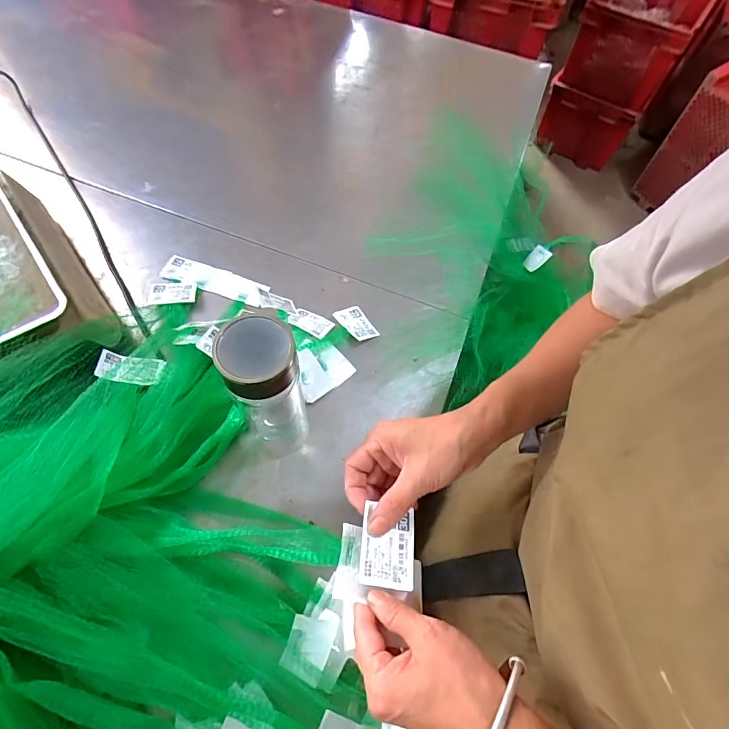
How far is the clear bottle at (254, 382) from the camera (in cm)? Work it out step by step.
Edge pixels: (236, 317), (301, 446)
Actual size ≈ 14.5 cm
Size in the image = sqrt((301 - 236)^2 + (446 - 317)^2) = 144 px
Focal length ≈ 400 px
Depth = focal length * actual size / size in the image = 400 * 14.5 / 144 = 40.3 cm
